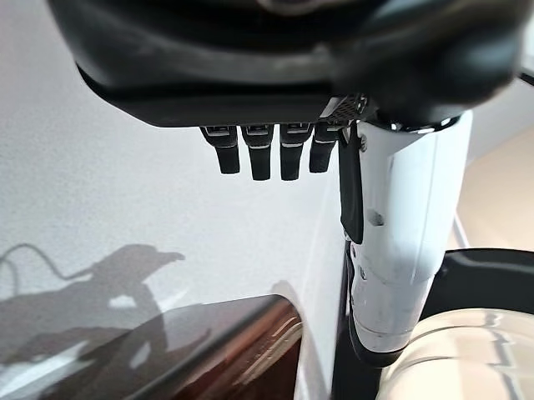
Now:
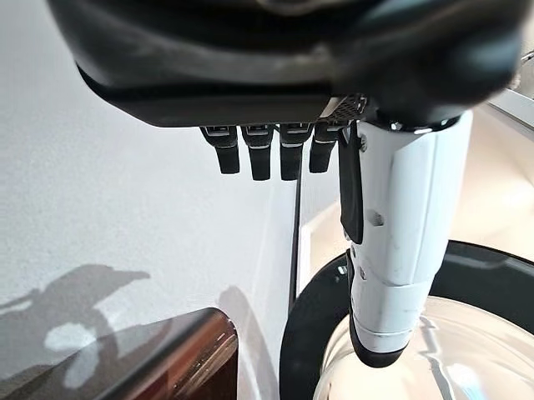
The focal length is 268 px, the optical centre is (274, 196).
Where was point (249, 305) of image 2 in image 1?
[299, 300]
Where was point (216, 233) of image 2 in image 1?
[270, 226]
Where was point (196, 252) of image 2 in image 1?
[251, 242]
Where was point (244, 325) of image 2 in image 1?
hidden
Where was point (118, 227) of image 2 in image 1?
[184, 213]
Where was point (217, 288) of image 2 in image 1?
[269, 279]
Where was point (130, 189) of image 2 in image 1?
[195, 179]
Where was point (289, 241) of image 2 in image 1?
[341, 240]
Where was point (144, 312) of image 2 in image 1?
[204, 294]
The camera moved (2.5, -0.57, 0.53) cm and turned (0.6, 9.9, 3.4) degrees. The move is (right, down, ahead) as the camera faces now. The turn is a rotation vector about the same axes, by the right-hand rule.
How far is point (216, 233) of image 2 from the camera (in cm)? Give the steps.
Same point in image 1: (270, 226)
Lens distortion: small
With the camera's turn undone = (270, 226) rotated by (-0.6, -9.9, -3.4) degrees = (225, 231)
Shift in x = 225 - 216 = 9 px, too small to triangulate
Depth ~ 82.3 cm
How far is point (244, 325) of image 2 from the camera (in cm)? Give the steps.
Same point in image 1: hidden, so can't triangulate
Depth ~ 71.9 cm
